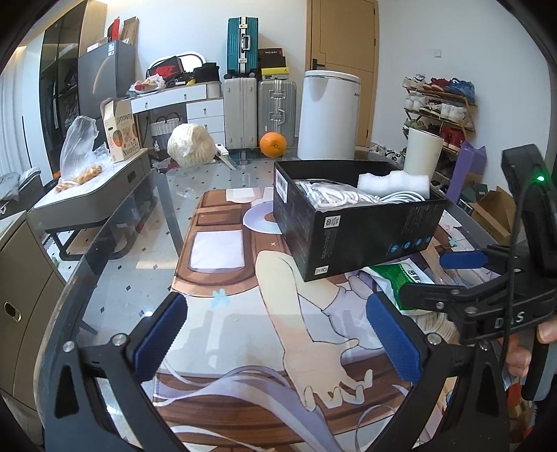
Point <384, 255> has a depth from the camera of 20.4 cm.
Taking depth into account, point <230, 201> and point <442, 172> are 168.0 cm apart.
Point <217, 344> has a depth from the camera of 13.8 cm.
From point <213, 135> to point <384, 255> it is 196.3 cm.
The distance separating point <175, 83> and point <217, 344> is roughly 211.9 cm.
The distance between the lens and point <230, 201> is 31.1 cm.
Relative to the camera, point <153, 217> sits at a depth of 28.0 cm.
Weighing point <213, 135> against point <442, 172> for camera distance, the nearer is point <442, 172>.
